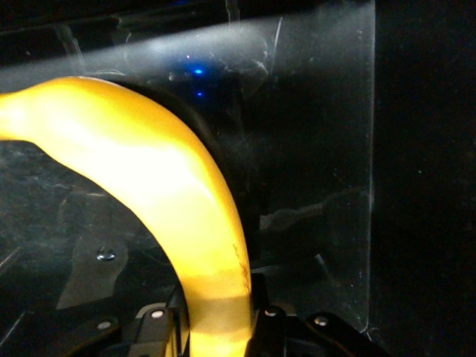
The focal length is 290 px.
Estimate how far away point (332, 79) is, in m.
0.13
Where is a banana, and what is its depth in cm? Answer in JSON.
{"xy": [170, 193], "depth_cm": 9.7}
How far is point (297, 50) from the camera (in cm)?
12.5
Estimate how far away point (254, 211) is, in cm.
15.5
